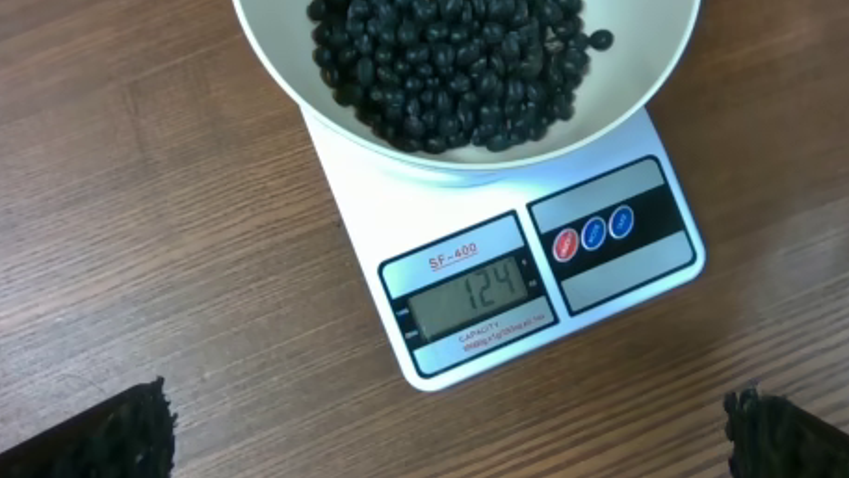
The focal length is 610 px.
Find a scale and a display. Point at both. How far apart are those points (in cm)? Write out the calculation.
Scale: at (511, 259), depth ≈ 27.4 cm
Display: at (487, 291), depth ≈ 27.2 cm
Difference in the image plane ≈ 1.8 cm
Depth difference = 27.4 - 27.2 = 0.2 cm
Straight-line distance = sqrt(difference in the image plane^2 + depth difference^2) = sqrt(1.8^2 + 0.2^2) = 1.8 cm
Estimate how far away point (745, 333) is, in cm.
29.5
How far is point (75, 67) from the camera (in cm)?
29.7
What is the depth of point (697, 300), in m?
0.297
